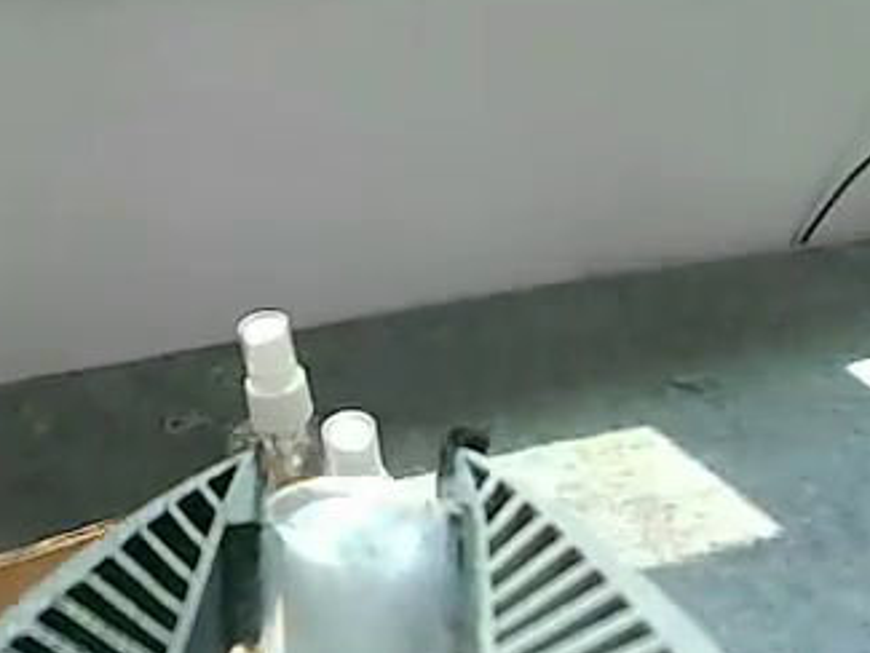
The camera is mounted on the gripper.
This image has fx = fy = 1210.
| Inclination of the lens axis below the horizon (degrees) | 39 |
